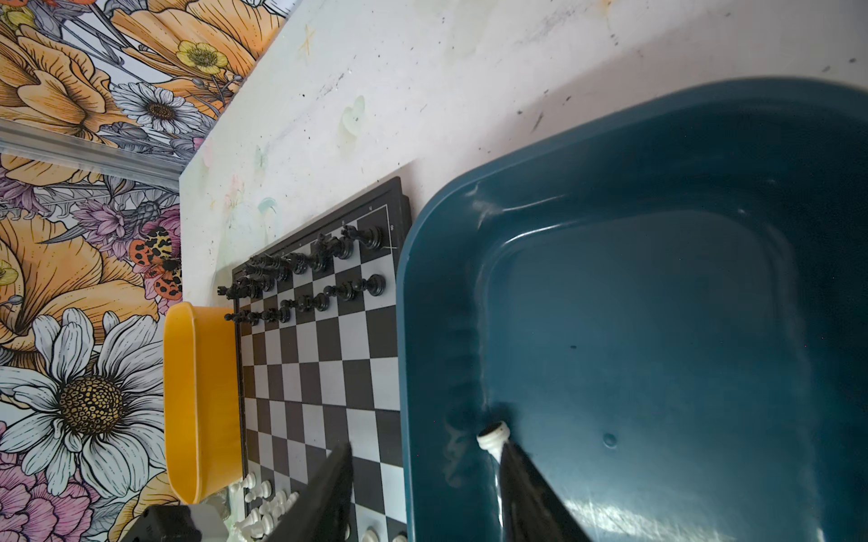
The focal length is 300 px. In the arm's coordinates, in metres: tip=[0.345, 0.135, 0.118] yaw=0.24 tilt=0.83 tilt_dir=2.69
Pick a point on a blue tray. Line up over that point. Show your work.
Blue tray: at (634, 273)
Spot straight below the gripper: (538, 383)
Gap right in the picture ≈ 0.047 m
Gap up in the picture ≈ 0.057 m
Picture right, in the arm's axes = (cos(yaw), sin(yaw)) = (cos(0.24), sin(0.24)) = (0.971, 0.238)
Picture up, in the arm's axes = (-sin(yaw), cos(yaw)) = (-0.238, 0.971)
Move = gap right × picture right + gap up × picture up = 0.047 × (0.971, 0.238) + 0.057 × (-0.238, 0.971) = (0.032, 0.067) m
Goal = tip + move = (0.345, 0.135) + (0.032, 0.067) = (0.377, 0.202) m
Length of the move = √(0.032² + 0.067²) = 0.074 m
Already lined up (within 0.02 m)? 0.074 ≥ 0.02, so no
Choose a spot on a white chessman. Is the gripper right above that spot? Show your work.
White chessman: at (260, 492)
Spot straight below the gripper: (538, 383)
Gap right in the picture ≈ -0.306 m
Gap up in the picture ≈ -0.162 m
Picture right, in the arm's axes = (cos(yaw), sin(yaw)) = (cos(0.24), sin(0.24)) = (0.971, 0.238)
Picture up, in the arm's axes = (-sin(yaw), cos(yaw)) = (-0.238, 0.971)
Move = gap right × picture right + gap up × picture up = -0.306 × (0.971, 0.238) + (-0.162) × (-0.238, 0.971) = (-0.259, -0.230) m
Goal = tip + move = (0.345, 0.135) + (-0.259, -0.230) = (0.086, -0.095) m
Length of the move = √((-0.259)² + (-0.230)²) = 0.346 m
Lined up (within 0.02 m)? 0.346 ≥ 0.02, so no
